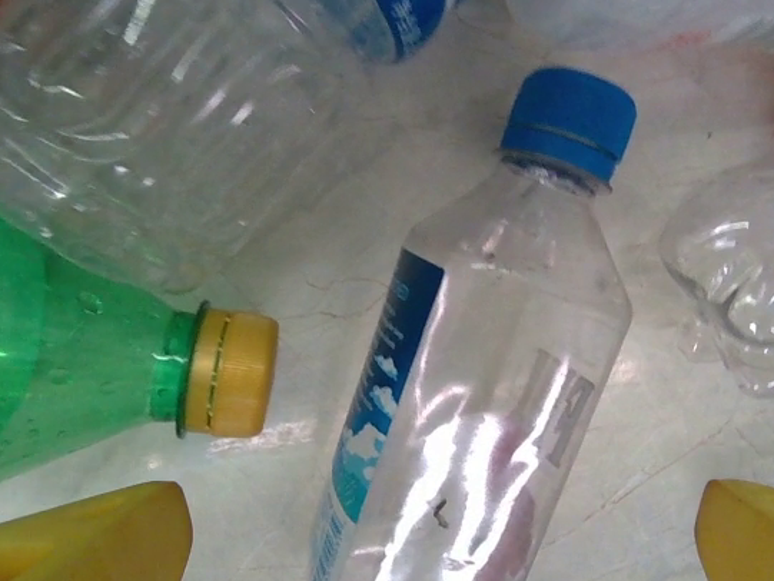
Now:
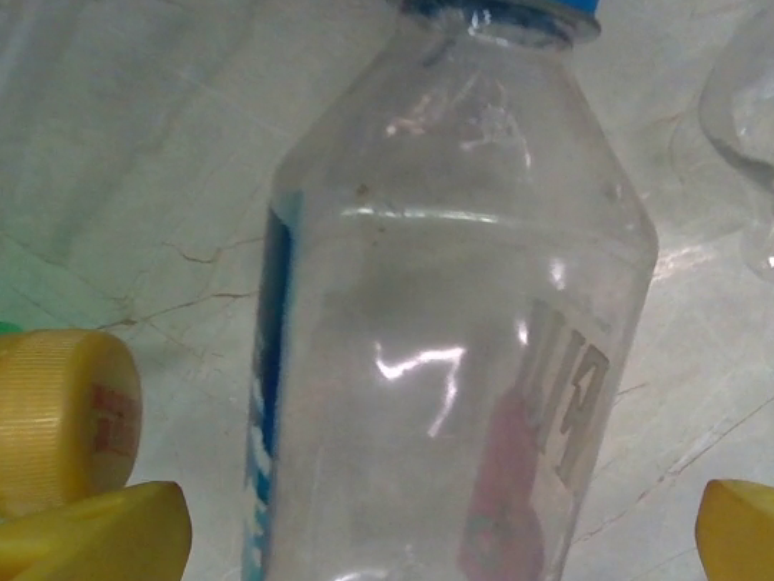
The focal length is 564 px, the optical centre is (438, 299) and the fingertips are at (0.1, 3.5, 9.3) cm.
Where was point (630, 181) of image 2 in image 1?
[620, 278]
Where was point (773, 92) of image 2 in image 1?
[700, 240]
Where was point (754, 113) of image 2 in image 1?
[689, 250]
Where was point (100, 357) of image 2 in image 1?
[275, 335]
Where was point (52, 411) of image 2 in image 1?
[261, 360]
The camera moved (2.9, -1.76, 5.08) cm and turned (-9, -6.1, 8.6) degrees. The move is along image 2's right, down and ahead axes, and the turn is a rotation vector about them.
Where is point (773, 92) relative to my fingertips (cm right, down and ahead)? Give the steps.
Same point in image 1: (700, 240)
Lens distortion: small
Corrected for the turn = (700, 240) rotated by (9, 6.1, -8.6) degrees = (768, 94)
Disparity in x = 768 - 773 = -5 px, too small to triangulate
Depth by eye ≈ 8.9 cm
Right of the camera = (x - centre x) · depth / focal length = (773 - 438) · 8.9 / 564 = 5.3 cm
Down from the camera = (y - centre y) · depth / focal length = (92 - 299) · 8.9 / 564 = -3.3 cm
From the fingertips = (right, down, depth) - fingertips = (5.3, -3.3, 8.9) - (0.1, 3.5, 9.3) = (5.2, -6.8, -0.4) cm
Between the fingers? no
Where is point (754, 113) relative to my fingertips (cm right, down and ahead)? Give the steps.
Same point in image 1: (689, 250)
Lens distortion: small
Corrected for the turn = (689, 250) rotated by (9, 6.1, -8.6) degrees = (756, 108)
Disparity in y = 108 - 113 = -5 px, too small to triangulate
Depth by eye ≈ 9.2 cm
Right of the camera = (x - centre x) · depth / focal length = (754 - 438) · 9.2 / 564 = 5.2 cm
Down from the camera = (y - centre y) · depth / focal length = (113 - 299) · 9.2 / 564 = -3.0 cm
From the fingertips = (right, down, depth) - fingertips = (5.2, -3.0, 9.2) - (0.1, 3.5, 9.3) = (5.1, -6.5, -0.1) cm
Between the fingers? no
